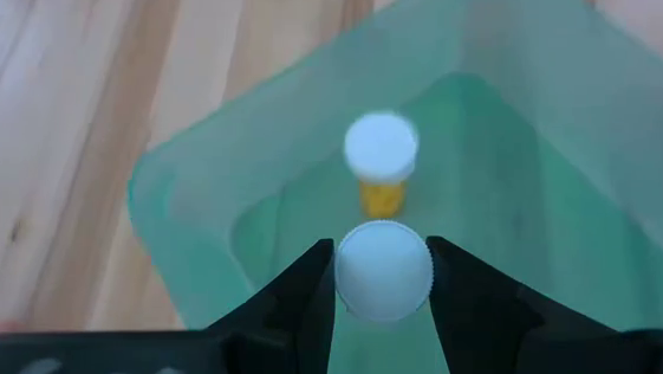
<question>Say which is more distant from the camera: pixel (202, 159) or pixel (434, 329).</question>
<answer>pixel (202, 159)</answer>
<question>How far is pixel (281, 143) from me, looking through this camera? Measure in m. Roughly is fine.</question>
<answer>0.21 metres</answer>
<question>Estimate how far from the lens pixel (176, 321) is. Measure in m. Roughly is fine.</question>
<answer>0.19 metres</answer>
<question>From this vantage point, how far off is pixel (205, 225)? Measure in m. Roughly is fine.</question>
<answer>0.20 metres</answer>
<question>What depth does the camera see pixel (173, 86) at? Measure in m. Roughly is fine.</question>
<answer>0.24 metres</answer>
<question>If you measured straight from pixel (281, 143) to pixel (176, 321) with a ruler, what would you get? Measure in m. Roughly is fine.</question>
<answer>0.10 metres</answer>
